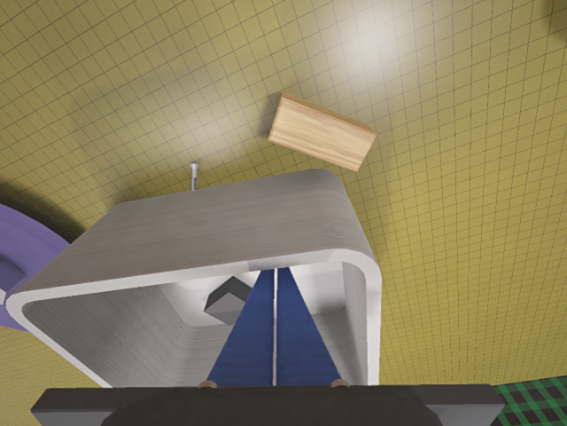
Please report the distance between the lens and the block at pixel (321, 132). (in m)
0.135 m
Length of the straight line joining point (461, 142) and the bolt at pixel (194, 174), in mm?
186 mm
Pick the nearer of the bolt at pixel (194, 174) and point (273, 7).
Point (273, 7)
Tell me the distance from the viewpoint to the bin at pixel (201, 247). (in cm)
12.1 cm
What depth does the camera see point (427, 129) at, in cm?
16.0 cm
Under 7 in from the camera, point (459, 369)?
No
